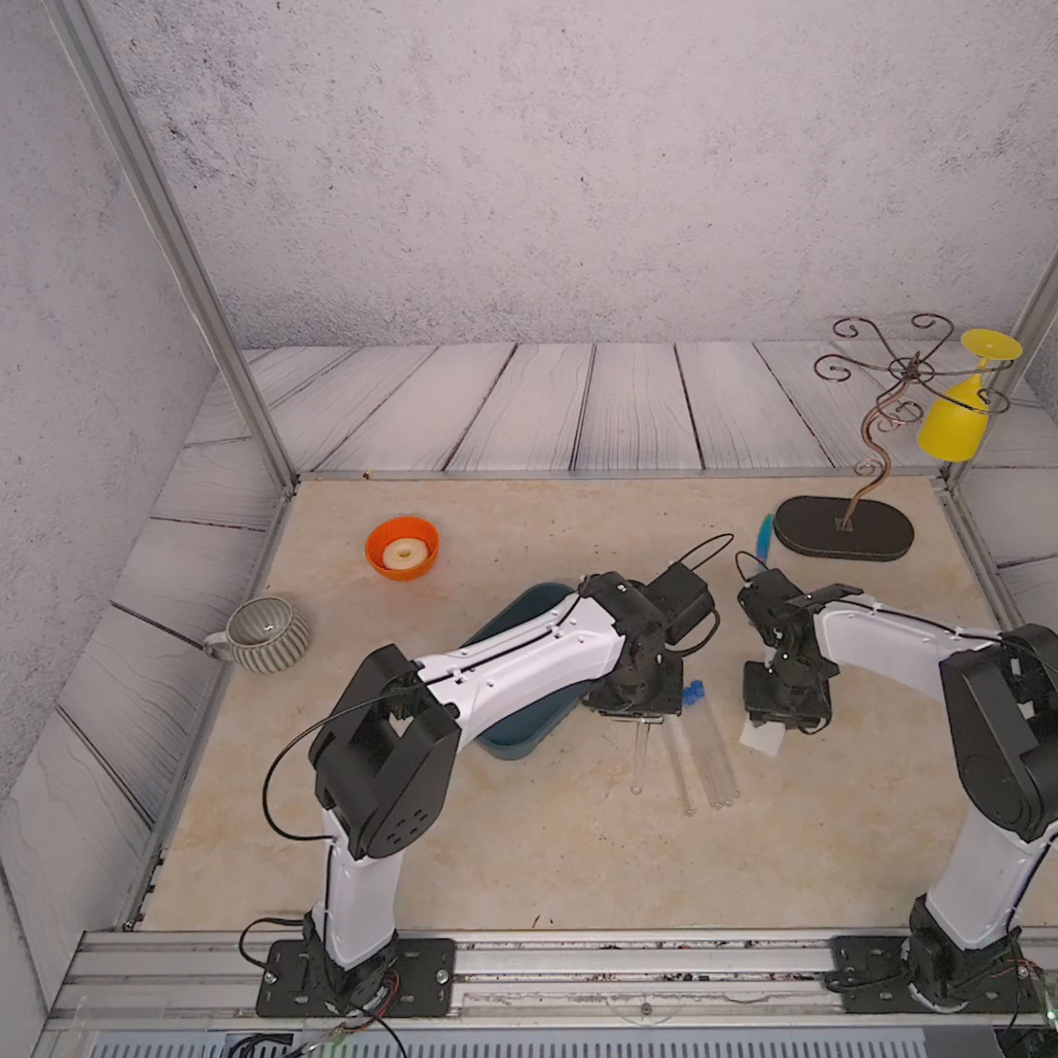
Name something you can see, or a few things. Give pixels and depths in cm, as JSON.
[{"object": "grey striped ceramic mug", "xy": [264, 634], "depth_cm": 102.1}, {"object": "orange plastic bowl", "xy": [401, 549], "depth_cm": 108.6}, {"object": "aluminium front rail", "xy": [643, 983], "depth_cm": 75.3}, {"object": "cream ring donut", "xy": [407, 552], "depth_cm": 108.3}, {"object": "black metal scroll stand", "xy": [826, 528], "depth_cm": 113.9}, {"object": "yellow plastic goblet", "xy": [941, 427], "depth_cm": 96.0}]
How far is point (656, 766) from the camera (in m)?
0.896
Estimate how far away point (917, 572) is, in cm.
109.8
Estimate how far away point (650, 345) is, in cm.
108.4
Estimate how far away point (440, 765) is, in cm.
47.6
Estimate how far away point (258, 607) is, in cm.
99.5
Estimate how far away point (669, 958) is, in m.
0.763
